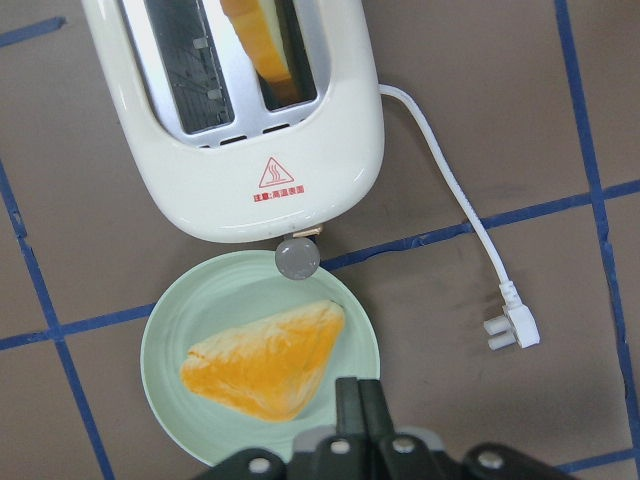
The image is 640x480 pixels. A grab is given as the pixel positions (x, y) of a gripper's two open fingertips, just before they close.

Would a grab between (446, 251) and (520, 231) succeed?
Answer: No

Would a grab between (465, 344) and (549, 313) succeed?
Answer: Yes

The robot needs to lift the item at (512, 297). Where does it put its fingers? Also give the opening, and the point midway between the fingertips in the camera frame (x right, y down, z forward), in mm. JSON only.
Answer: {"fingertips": [[485, 302], [529, 288]], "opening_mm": 38, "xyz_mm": [154, 50, 390]}

